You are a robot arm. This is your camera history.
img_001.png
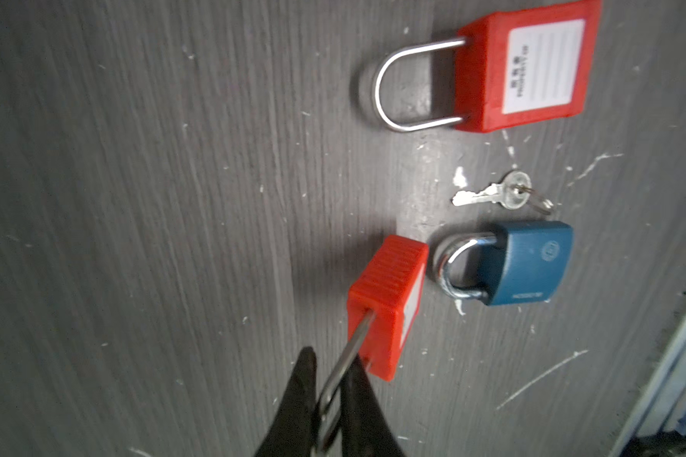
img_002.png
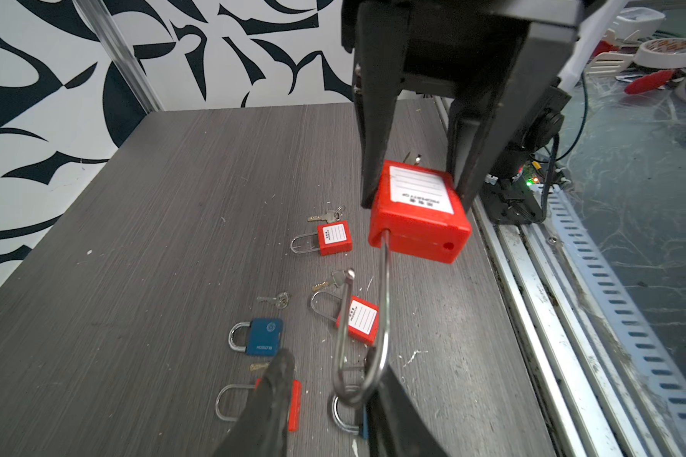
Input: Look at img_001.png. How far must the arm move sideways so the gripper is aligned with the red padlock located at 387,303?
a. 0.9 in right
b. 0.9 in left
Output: a
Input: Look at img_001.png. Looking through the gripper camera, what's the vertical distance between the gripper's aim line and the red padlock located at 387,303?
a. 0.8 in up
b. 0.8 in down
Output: a
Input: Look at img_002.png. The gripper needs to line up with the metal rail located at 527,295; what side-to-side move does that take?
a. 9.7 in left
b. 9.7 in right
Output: b
